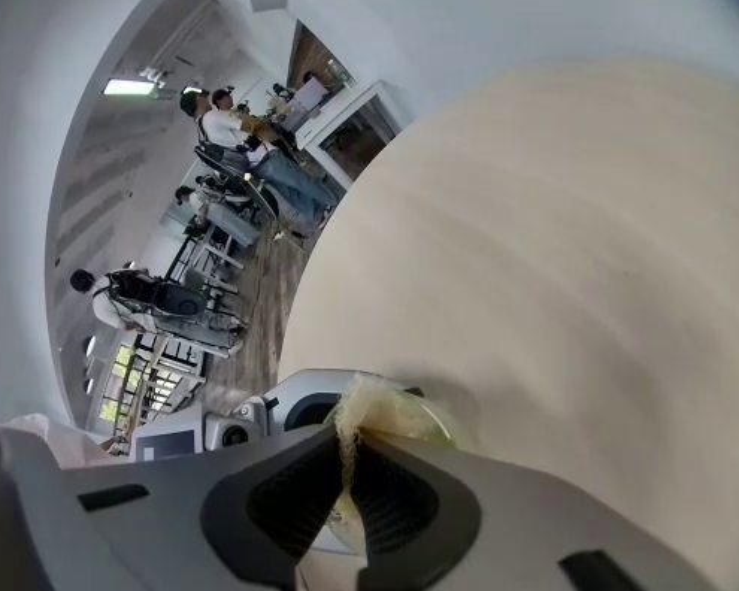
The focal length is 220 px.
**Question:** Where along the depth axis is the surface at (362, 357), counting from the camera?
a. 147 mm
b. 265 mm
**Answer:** b. 265 mm

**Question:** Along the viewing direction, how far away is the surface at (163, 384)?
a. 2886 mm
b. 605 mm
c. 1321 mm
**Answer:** a. 2886 mm

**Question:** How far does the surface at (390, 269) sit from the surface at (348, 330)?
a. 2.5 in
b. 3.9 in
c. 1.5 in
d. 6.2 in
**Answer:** b. 3.9 in

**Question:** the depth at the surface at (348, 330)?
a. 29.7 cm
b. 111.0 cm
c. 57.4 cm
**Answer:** a. 29.7 cm

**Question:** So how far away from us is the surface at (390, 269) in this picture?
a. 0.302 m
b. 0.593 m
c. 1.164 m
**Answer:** a. 0.302 m

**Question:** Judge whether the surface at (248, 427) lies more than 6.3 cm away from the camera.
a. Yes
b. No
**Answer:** a. Yes

